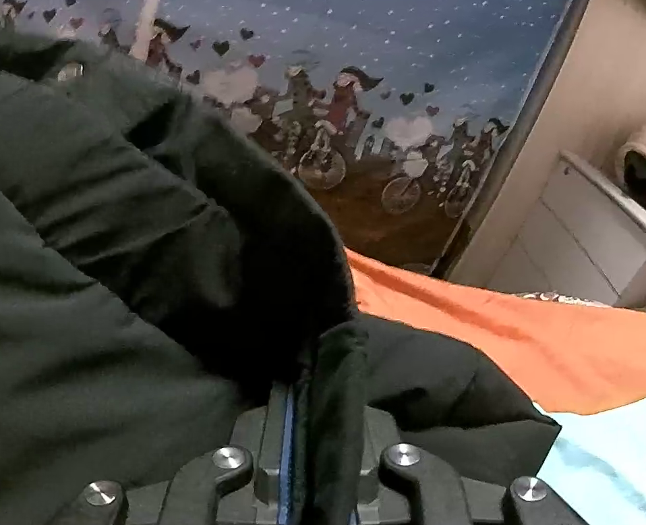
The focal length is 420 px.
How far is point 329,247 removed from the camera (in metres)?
0.123

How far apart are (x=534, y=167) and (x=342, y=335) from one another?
0.998 m

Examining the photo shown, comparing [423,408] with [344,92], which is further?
[344,92]

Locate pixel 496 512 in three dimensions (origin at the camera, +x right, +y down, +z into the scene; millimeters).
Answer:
(34, 48, 65)

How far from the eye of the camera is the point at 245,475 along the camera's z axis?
7.4 cm

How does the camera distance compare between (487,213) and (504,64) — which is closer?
(504,64)

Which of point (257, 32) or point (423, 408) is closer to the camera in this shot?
point (423, 408)

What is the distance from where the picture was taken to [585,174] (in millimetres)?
800

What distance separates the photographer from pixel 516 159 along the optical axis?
91.9cm

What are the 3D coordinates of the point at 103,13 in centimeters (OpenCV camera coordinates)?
(-40.3, -46.5, 59.0)

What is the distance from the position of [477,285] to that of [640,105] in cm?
70.3

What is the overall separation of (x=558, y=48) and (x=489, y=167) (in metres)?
0.348

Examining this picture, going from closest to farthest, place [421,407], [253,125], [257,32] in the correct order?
[421,407], [257,32], [253,125]

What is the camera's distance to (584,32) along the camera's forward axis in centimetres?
72.3

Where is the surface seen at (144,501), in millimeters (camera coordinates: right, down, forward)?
(-35, 47, 66)

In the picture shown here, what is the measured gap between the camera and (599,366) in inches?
13.77

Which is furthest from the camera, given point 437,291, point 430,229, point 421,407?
point 430,229

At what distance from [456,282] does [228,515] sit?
112.4cm

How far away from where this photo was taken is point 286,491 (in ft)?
0.238

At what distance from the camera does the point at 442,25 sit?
0.678m

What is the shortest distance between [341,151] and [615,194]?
0.583 metres

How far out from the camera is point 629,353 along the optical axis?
34.8 cm

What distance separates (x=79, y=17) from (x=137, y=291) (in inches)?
30.26
